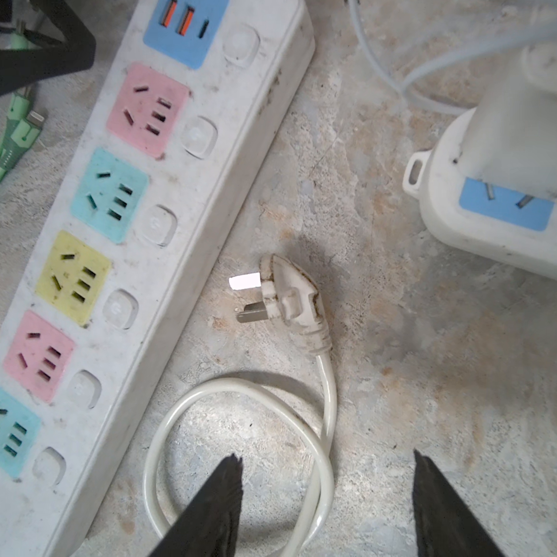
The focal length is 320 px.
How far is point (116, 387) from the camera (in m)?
0.155
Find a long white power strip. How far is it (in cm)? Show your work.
Pixel: (215, 53)
Edge pixels: (43, 228), (196, 298)
Size in pixels = √((196 − 43)² + (298 − 228)²) = 168 px
True size ≈ 8.2 cm
Distance from the camera = focal length × true size ÷ size in pixels = 320 × 8.2 ÷ 168 = 15.6 cm
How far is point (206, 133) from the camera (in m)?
0.145
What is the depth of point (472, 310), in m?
0.155
